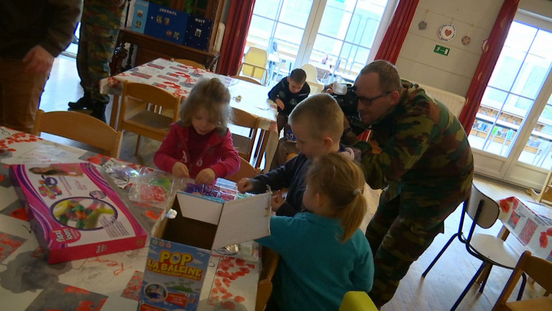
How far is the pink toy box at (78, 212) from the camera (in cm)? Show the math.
Endpoints: (10, 166), (145, 245)
Real size ≈ 38.8 cm
Size in pixels = √((145 - 10)² + (245 - 166)²) = 156 px
Focal length ≈ 390 px
Distance = focal length × real size / size in pixels = 390 × 38.8 / 156 = 97.0 cm
